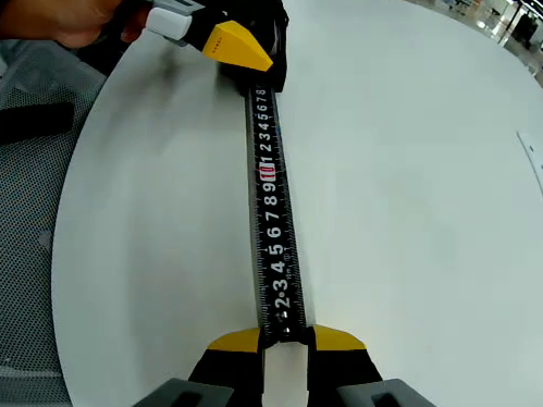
In this image, which is closer: the case @ [263, 27] or the spot at [443, 76]?
(A) the case @ [263, 27]
(B) the spot at [443, 76]
-> (A)
What's the distance from my viewpoint to the numbered blade @ [272, 219]?
(A) 2.9 centimeters
(B) 1.4 centimeters
(C) 12.7 centimeters
(D) 6.0 centimeters
-> (C)
How far into the scene is the spot at [439, 331], counting from the camera?
(A) 11.2 centimeters
(B) 7.4 centimeters
(C) 4.9 centimeters
(D) 16.8 centimeters
-> (A)
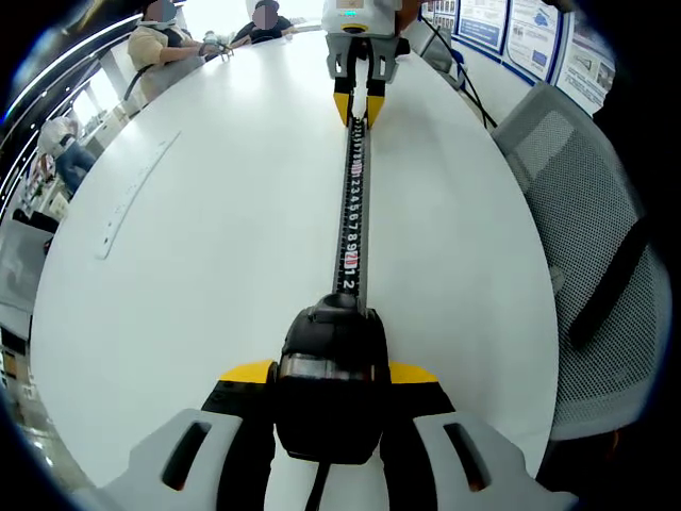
In this image, which is closer: the black tape measure case @ [332, 409] or the spot at [413, 169]?
(A) the black tape measure case @ [332, 409]
(B) the spot at [413, 169]
-> (A)
What's the distance from my viewpoint to the spot at [526, 308]?
(A) 29.2 centimeters
(B) 15.4 centimeters
-> (B)
How far into the scene is the spot at [339, 289], counting from the camera?
(A) 4.7 centimeters
(B) 2.5 centimeters
(C) 17.2 centimeters
(D) 9.0 centimeters
-> (C)
